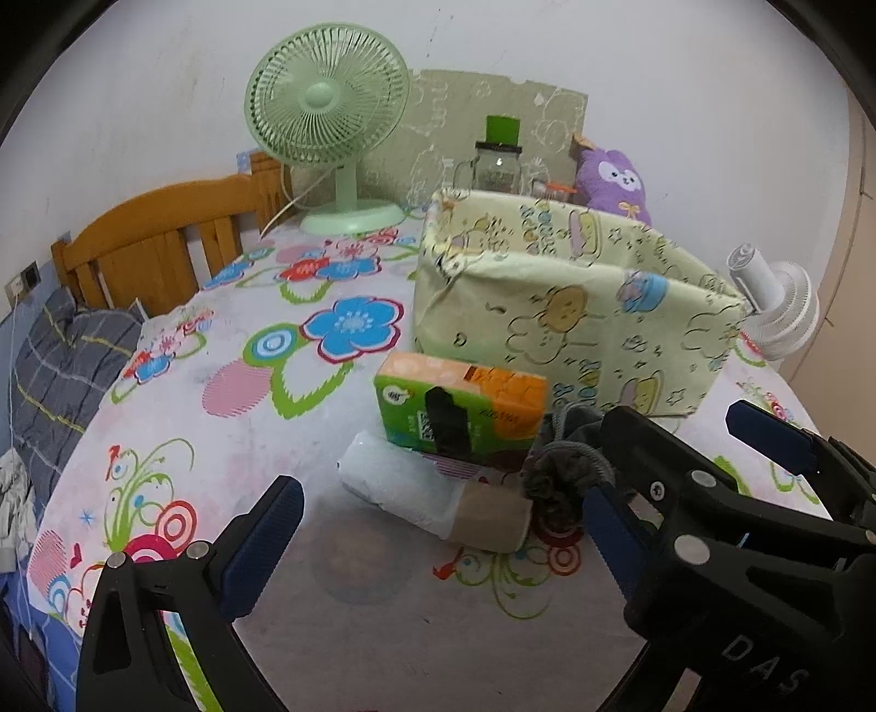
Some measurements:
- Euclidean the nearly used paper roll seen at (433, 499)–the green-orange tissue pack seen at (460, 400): 4 centimetres.
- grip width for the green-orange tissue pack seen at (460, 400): 7 centimetres.
